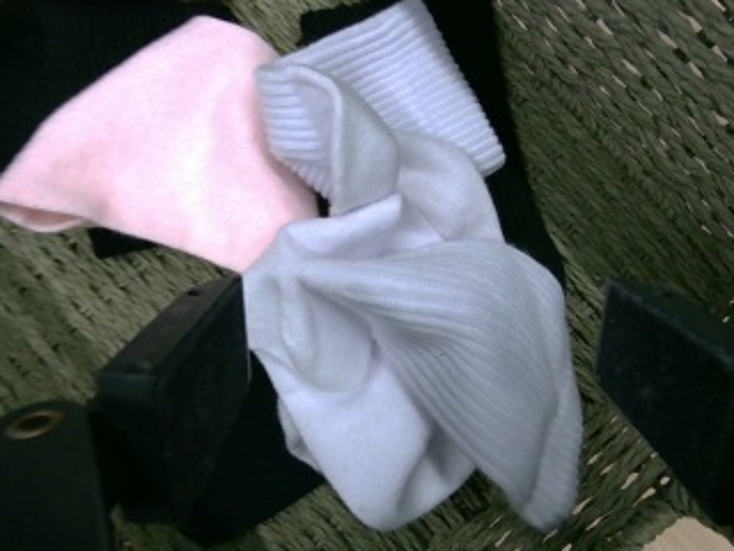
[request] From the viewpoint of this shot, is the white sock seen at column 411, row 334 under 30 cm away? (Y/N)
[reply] Y
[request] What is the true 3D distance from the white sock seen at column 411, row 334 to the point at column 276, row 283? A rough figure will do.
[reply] Best guess: 4 cm.
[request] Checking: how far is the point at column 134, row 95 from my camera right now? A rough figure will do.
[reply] 17 cm, roughly.
